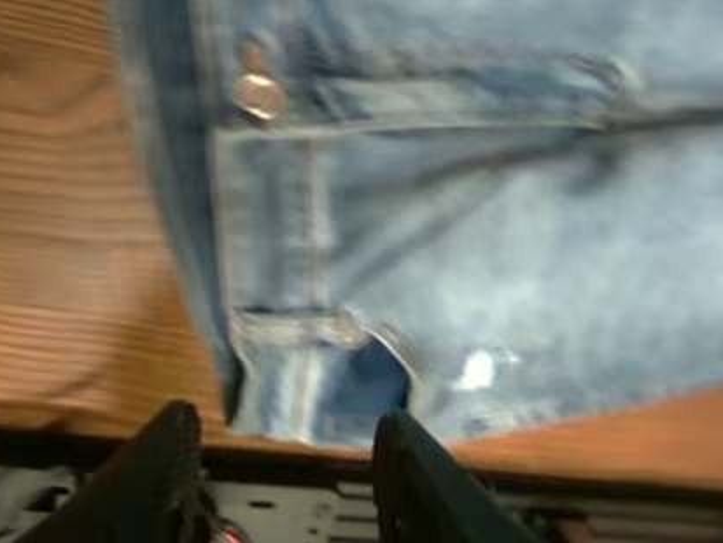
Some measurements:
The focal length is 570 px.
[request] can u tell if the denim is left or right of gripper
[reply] right
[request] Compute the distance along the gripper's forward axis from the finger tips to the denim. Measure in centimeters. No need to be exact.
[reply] 18
